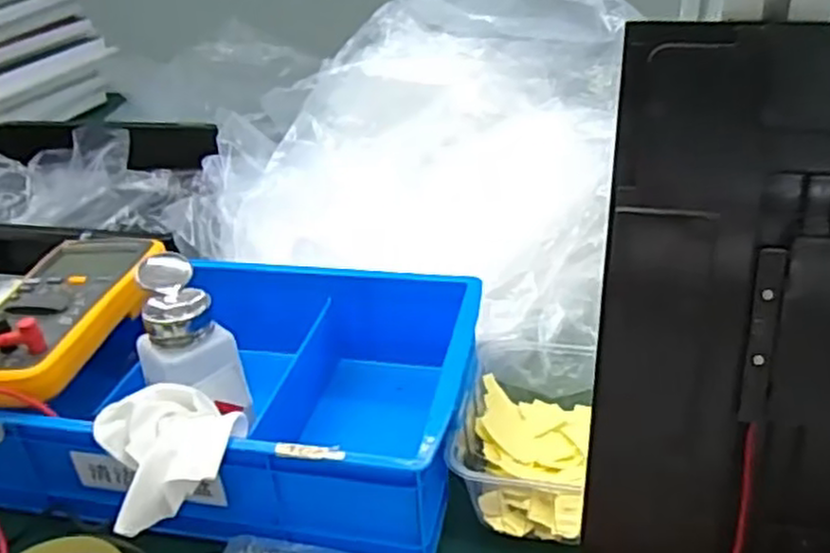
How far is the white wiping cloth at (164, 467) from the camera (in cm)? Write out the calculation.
Edge pixels: (150, 385), (150, 528)
Real size ≈ 8.0 cm
Apparent size = 528 - 385 = 143 px
Focal length ≈ 740 px
Depth = focal length * real size / apparent size = 740 * 8.0 / 143 = 41.4 cm
